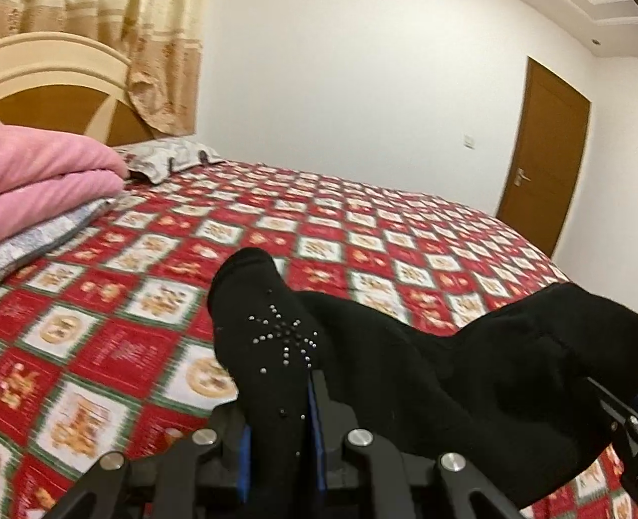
Seen from the camera, the surface at (492, 266) lies at a depth of 0.74m.
Seen from the camera, the surface at (185, 115) lies at a depth of 1.51m.
Seen from the camera, the surface at (49, 359) lies at a depth of 0.21m.
Seen from the camera, the surface at (267, 174) lies at a depth of 1.22m.
Seen from the camera, the surface at (129, 188) lies at a depth of 0.75m.
